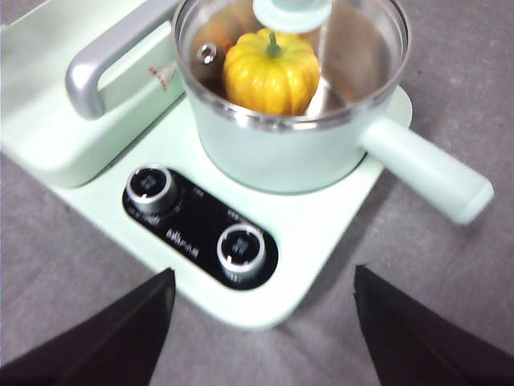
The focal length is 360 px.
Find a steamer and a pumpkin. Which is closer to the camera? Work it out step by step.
Steamer: at (281, 153), depth ≈ 23.6 cm
Pumpkin: at (271, 71), depth ≈ 27.9 cm
Compare the depths: 23.6 < 27.9
Answer: steamer
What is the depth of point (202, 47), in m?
0.272
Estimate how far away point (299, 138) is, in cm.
22.0
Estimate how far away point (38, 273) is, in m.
0.313
